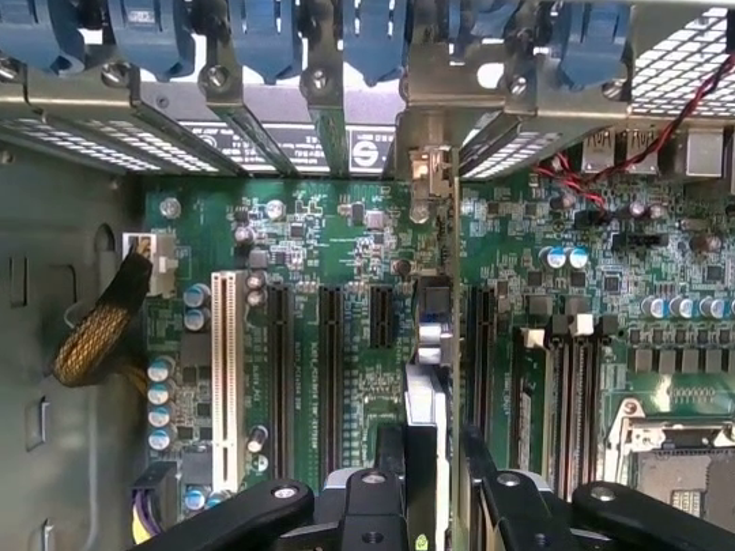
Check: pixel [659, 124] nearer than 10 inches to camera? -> Yes.
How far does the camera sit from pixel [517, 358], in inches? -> 8.8 inches.
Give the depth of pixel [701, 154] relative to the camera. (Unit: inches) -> 7.6 inches.
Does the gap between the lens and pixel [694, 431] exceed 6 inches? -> Yes.
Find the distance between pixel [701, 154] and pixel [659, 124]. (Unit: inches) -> 0.8 inches.
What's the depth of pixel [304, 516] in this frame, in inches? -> 3.9 inches.
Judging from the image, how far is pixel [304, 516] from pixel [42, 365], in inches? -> 4.3 inches.
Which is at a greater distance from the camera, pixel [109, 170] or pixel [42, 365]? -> Pixel [109, 170].
